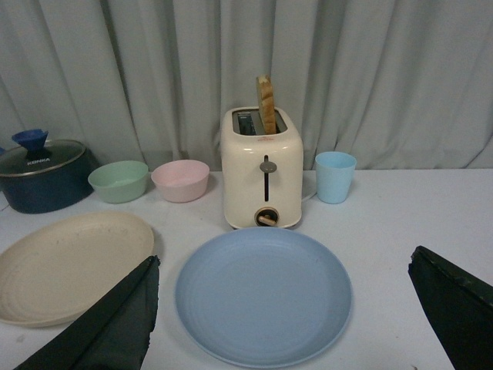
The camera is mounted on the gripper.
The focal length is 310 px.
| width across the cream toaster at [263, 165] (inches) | 5.0 |
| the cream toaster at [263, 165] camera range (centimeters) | 44.3 |
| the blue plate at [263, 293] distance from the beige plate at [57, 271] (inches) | 12.1 |
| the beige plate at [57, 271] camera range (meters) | 0.452 |
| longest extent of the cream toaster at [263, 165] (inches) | 7.5 |
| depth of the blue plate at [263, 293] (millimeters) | 409 |
